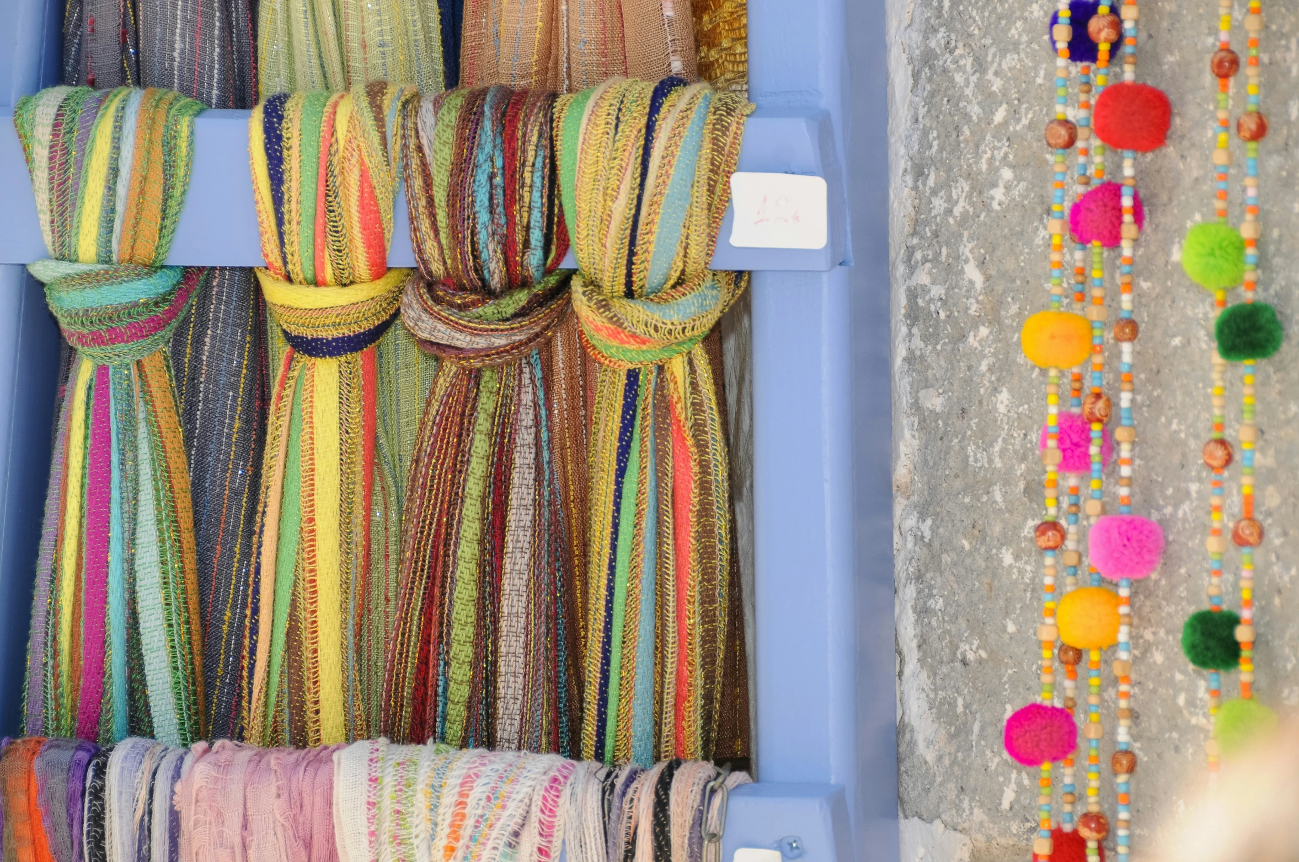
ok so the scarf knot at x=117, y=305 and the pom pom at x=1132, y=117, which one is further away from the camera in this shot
The scarf knot.
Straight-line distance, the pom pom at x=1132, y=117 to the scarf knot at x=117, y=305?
Roughly 568 mm.
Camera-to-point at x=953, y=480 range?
Roughly 990 mm.
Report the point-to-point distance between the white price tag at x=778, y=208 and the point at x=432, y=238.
Roughly 196 mm.
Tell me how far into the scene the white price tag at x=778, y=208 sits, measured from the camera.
Roughly 964 mm.
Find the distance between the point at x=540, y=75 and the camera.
Roughly 1094 mm.
